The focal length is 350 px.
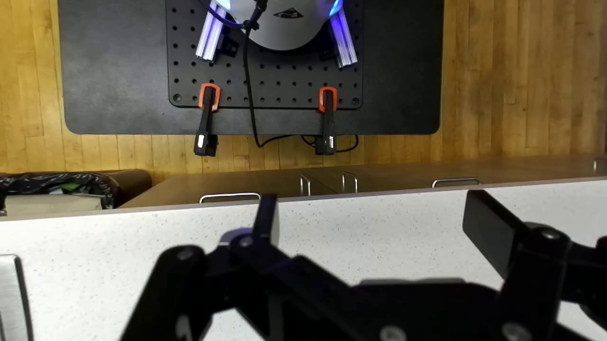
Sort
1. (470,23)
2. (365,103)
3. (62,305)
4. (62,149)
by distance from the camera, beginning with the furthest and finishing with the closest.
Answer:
(470,23)
(62,149)
(365,103)
(62,305)

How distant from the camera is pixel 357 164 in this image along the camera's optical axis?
1.410 metres

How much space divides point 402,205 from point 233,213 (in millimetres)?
255

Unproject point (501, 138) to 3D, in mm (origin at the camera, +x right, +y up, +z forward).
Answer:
(854, 123, 1519)

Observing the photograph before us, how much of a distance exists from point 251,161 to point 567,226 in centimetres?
100.8

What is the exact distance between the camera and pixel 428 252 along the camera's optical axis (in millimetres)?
547

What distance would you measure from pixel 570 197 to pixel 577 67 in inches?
52.93

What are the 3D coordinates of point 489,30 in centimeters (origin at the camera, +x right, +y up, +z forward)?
(77.5, 57.8, 146.8)

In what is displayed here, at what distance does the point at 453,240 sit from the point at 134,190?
919 millimetres

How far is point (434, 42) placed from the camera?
59.4 cm

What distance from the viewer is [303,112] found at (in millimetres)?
566

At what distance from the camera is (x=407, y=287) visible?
9.2cm

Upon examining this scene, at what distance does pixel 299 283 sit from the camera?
8.6cm

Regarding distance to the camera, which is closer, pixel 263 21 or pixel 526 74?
pixel 263 21

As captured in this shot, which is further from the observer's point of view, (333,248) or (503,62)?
(503,62)

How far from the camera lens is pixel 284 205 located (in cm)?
49.8

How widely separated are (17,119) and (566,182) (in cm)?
157.0

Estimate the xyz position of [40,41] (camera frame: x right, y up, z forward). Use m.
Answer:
(-0.917, 0.430, 1.191)

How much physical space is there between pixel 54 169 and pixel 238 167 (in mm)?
641

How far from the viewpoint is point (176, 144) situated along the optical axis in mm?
1292

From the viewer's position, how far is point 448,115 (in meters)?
1.467

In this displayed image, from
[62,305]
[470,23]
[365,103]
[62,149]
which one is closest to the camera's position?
[62,305]
